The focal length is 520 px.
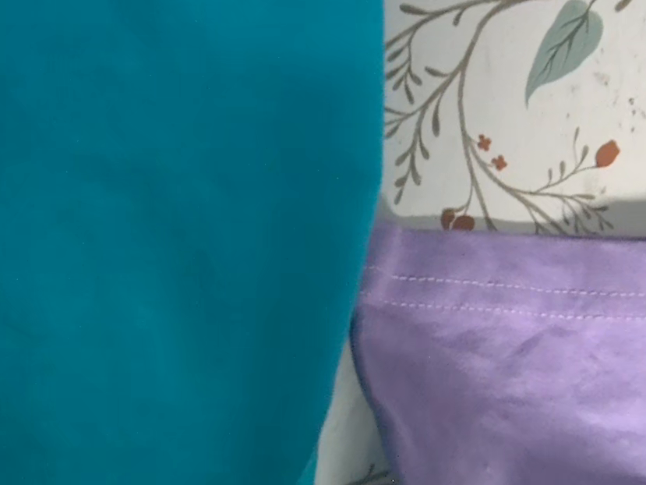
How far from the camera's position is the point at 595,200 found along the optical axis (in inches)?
5.73

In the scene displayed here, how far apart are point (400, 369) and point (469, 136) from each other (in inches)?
2.56

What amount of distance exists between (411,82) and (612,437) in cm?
11.0

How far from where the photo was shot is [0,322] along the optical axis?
0.09 m

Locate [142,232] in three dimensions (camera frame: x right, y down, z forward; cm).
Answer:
(-2.9, -0.1, 9.8)

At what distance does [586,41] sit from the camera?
5.88 inches

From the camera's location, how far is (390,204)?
0.486 feet

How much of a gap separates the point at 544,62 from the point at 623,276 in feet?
0.21

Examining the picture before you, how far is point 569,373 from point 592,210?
46 millimetres

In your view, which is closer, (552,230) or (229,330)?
(229,330)

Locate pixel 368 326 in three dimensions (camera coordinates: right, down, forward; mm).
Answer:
(13, 21, 139)

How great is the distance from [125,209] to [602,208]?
0.411 ft

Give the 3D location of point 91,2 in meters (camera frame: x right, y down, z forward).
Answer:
(-0.035, -0.035, 0.097)

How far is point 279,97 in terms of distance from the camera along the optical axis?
0.345 feet

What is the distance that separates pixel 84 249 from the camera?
0.313 feet

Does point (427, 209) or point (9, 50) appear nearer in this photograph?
point (9, 50)

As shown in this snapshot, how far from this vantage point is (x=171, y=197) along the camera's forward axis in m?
0.10

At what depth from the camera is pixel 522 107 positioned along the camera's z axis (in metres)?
0.15

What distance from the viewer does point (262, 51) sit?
0.10 meters

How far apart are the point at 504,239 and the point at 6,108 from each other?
0.11m

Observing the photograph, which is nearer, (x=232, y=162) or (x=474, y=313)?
(x=232, y=162)
